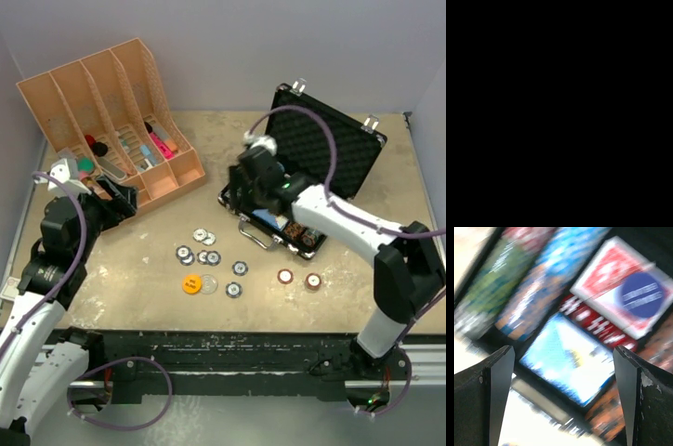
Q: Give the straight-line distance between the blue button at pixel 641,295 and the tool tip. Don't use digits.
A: twelve centimetres
